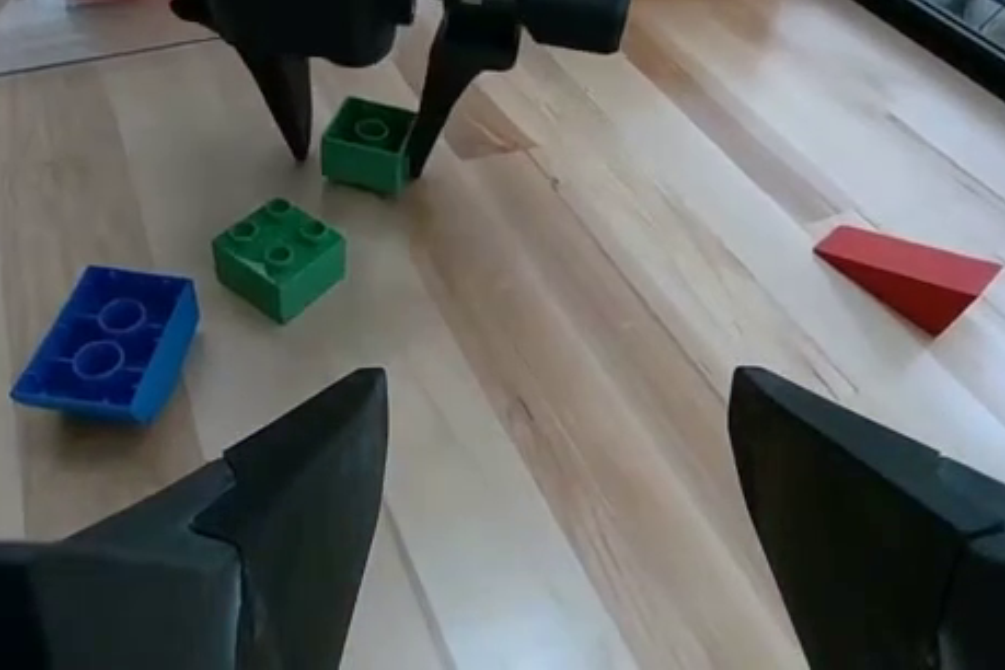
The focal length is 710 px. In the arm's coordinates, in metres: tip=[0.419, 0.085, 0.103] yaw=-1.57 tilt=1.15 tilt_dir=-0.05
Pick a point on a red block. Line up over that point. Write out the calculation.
Red block: pixel (925, 279)
Where the gripper would land: (480, 643)
Offset right in the picture ≈ 0.176 m
Offset up in the picture ≈ 0.137 m
Picture right, in the arm's axes = (cos(yaw), sin(yaw)) = (cos(-1.57), sin(-1.57)) = (0.001, -1.000)
Picture up, in the arm's axes = (-sin(yaw), cos(yaw)) = (1.000, 0.001)
Move = offset right · picture right + offset up · picture up = 0.176 · (0.001, -1.000) + 0.137 · (1.000, 0.001) = (0.137, -0.176) m
Target = tip + move = (0.419, 0.085) + (0.137, -0.176) = (0.556, -0.091) m
Length of the move = √(0.137² + (-0.176)²) = 0.223 m
Lined up before moving (within 0.02 m)? 0.223 ≥ 0.02, so no
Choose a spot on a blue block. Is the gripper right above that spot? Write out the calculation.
Blue block: pixel (101, 371)
Where the gripper would land: (480, 643)
Offset right in the picture ≈ -0.112 m
Offset up in the picture ≈ 0.060 m
Picture right, in the arm's axes = (cos(yaw), sin(yaw)) = (cos(-1.57), sin(-1.57)) = (0.001, -1.000)
Picture up, in the arm's axes = (-sin(yaw), cos(yaw)) = (1.000, 0.001)
Move = offset right · picture right + offset up · picture up = -0.112 · (0.001, -1.000) + 0.060 · (1.000, 0.001) = (0.060, 0.112) m
Target = tip + move = (0.419, 0.085) + (0.060, 0.112) = (0.479, 0.197) m
Length of the move = √(0.060² + 0.112²) = 0.127 m
Lined up (within 0.02 m)? 0.127 ≥ 0.02, so no
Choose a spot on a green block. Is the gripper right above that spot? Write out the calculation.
Green block: pixel (283, 252)
Where the gripper would land: (480, 643)
Offset right in the picture ≈ -0.070 m
Offset up in the picture ≈ 0.110 m
Picture right, in the arm's axes = (cos(yaw), sin(yaw)) = (cos(-1.57), sin(-1.57)) = (0.001, -1.000)
Picture up, in the arm's axes = (-sin(yaw), cos(yaw)) = (1.000, 0.001)
Move = offset right · picture right + offset up · picture up = -0.070 · (0.001, -1.000) + 0.110 · (1.000, 0.001) = (0.110, 0.070) m
Target = tip + move = (0.419, 0.085) + (0.110, 0.070) = (0.529, 0.155) m
Length of the move = √(0.110² + 0.070²) = 0.130 m
Lined up (within 0.02 m)? 0.130 ≥ 0.02, so no
